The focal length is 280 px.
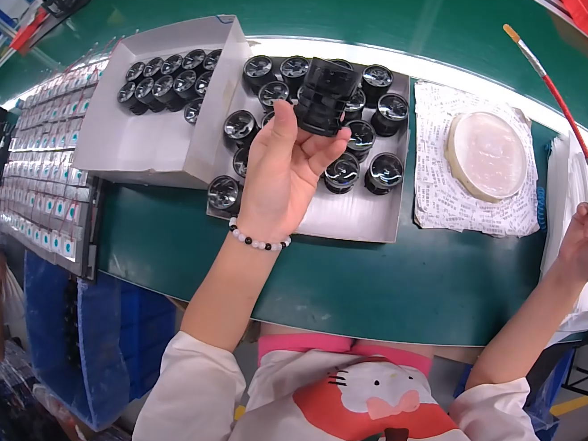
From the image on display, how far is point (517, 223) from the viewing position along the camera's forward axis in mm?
275

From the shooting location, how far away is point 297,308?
30.5 cm

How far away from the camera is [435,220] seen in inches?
11.38

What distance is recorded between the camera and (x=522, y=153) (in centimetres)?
26.8

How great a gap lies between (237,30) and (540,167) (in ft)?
1.49

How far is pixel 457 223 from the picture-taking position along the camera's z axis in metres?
0.29

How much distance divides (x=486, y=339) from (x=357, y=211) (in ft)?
0.80

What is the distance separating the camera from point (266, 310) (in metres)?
0.31

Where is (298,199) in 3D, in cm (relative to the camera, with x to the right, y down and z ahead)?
(0.3, -1.7, 22.1)

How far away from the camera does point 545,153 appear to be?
0.28 meters

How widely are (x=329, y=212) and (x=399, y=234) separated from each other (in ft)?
0.28

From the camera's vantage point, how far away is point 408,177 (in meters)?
0.30

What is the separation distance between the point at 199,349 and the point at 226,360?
0.110ft

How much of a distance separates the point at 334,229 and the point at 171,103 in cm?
28.1

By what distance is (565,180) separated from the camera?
0.23 meters

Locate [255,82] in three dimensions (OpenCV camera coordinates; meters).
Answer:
(-0.050, -0.165, 0.300)

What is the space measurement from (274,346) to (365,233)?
1.064ft

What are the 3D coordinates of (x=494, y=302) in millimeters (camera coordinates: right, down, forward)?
(258, 107, 274)
